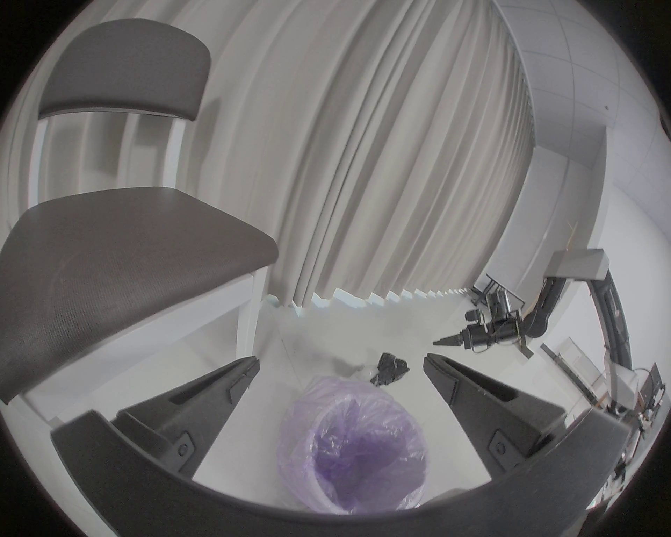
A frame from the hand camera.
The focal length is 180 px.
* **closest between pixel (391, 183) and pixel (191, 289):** Pixel (191, 289)
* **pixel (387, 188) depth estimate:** 76 cm
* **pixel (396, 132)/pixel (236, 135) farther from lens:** Pixel (396, 132)
